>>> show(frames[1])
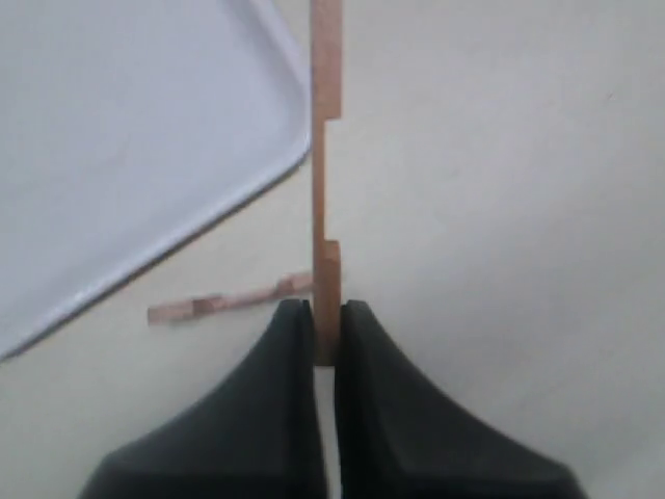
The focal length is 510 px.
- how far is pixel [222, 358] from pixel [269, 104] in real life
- Straight line: 11.3 centimeters.
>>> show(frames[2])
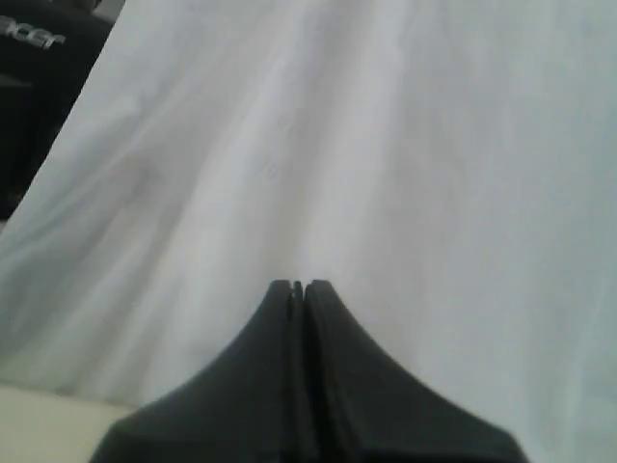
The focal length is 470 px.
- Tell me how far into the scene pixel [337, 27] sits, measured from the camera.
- It's roughly 61.4 centimeters from the lens.
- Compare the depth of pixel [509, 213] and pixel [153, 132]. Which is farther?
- Pixel [509, 213] is farther.
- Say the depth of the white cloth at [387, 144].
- The depth is 65.6 centimeters.
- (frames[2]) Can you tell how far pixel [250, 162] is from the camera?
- The depth is 60.9 centimeters.
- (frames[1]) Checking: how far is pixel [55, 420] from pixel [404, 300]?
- Looks like 15.5 centimeters.
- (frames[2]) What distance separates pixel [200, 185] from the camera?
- Roughly 60.2 centimeters.
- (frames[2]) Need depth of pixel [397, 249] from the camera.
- 68.8 centimeters, roughly.
